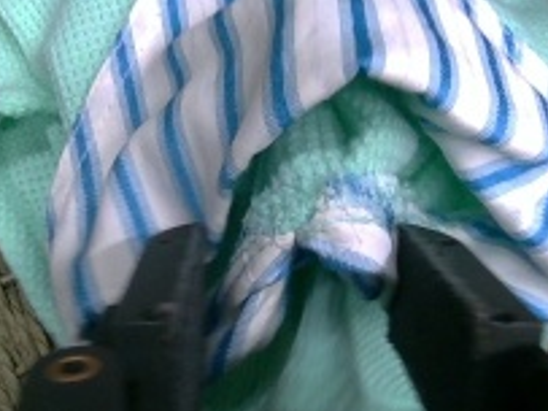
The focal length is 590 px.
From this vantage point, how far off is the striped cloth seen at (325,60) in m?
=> Approximately 0.093 m
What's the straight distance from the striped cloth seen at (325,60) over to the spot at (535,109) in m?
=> Approximately 0.037 m
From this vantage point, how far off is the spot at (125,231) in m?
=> Approximately 0.103 m
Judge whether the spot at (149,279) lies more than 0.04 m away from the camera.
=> Yes
